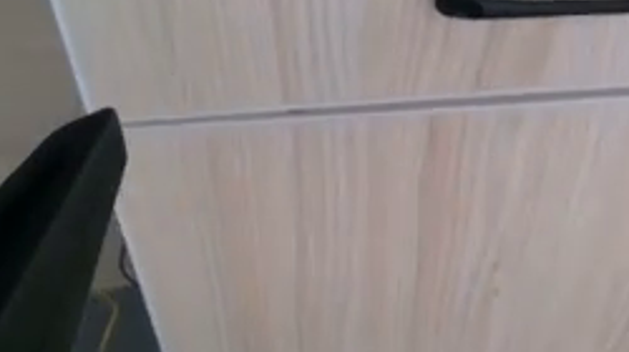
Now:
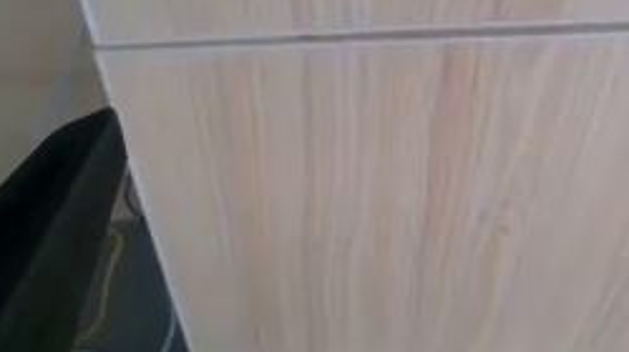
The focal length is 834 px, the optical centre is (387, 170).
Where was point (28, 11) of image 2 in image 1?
[24, 84]
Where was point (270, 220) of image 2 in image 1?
[263, 288]
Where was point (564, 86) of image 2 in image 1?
[547, 151]
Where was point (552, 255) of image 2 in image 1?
[543, 315]
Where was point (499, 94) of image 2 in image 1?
[484, 160]
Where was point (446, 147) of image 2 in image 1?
[434, 212]
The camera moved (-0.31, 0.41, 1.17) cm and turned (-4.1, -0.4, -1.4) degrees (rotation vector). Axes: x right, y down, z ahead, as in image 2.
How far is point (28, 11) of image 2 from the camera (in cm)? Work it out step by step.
Match in image 1: (24, 84)
Lens distortion: small
Corrected for the turn = (24, 84) rotated by (4.1, 0.4, 1.4) degrees = (30, 15)
Parallax in y = 15 − 11 = 4 px, too small to triangulate
Estimated depth ≈ 100.3 cm
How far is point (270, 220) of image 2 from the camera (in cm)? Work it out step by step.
Match in image 1: (263, 288)
Lens distortion: small
Corrected for the turn = (263, 288) rotated by (4.1, 0.4, 1.4) degrees = (268, 225)
Parallax in y = 225 − 220 = 5 px, too small to triangulate
Estimated depth ≈ 49.6 cm
